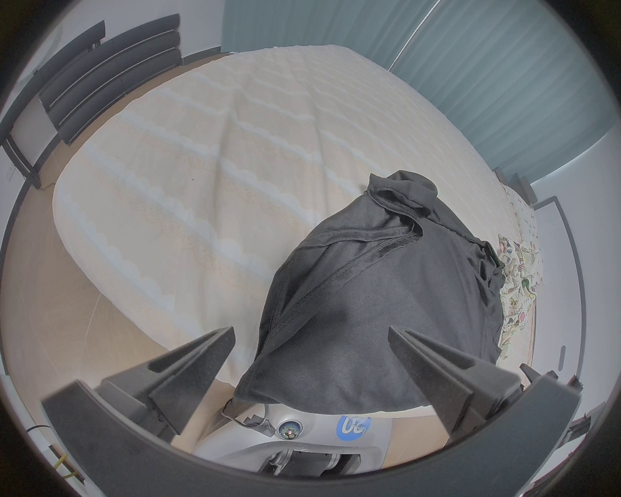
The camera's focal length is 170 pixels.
the depth at the spot at pixel x=287, y=135?
206 millimetres from the camera.
How far is the spot at pixel x=200, y=129 located from the spot at pixel x=196, y=233?
They're about 153 millimetres apart.
What's the distance to the spot at pixel x=372, y=155 from the camera position?
Roughly 248 millimetres.
The spot at pixel x=200, y=129 is how far from the camera?
It's roughly 169 millimetres from the lens.
depth from camera for the spot at pixel x=222, y=348
That's 77 millimetres.
How much is the distance from the spot at pixel x=287, y=135 to the spot at pixel x=222, y=348?
About 248 millimetres.
